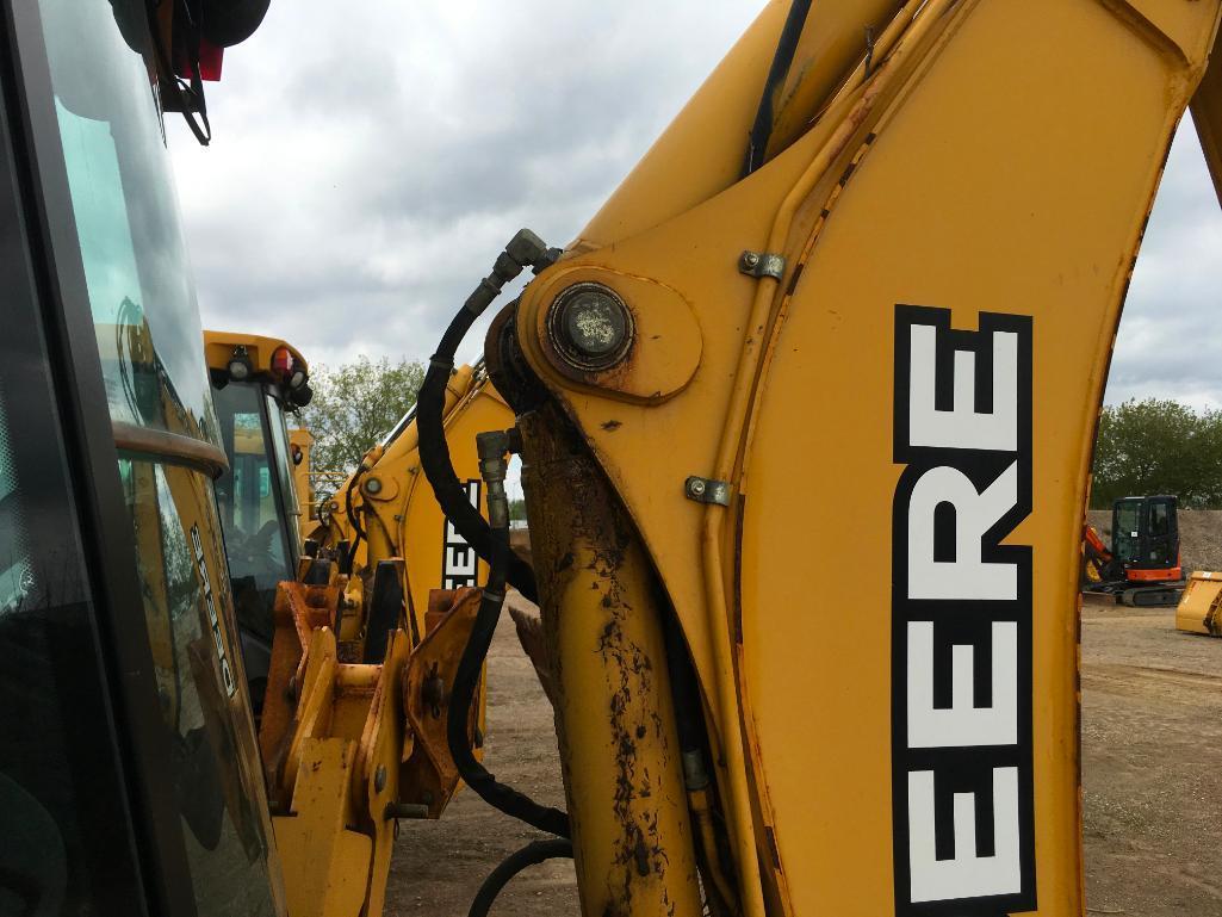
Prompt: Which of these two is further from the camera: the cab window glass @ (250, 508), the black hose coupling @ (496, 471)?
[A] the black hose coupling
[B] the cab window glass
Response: B

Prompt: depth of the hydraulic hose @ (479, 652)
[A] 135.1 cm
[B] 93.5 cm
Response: A

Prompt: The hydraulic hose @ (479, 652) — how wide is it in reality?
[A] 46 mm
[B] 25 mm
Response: B

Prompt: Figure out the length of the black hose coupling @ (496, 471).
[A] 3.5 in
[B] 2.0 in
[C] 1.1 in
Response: A

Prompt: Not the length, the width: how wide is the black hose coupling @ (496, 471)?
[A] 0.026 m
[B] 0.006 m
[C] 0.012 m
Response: A

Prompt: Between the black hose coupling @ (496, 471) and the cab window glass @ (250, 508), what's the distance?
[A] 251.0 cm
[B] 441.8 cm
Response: A

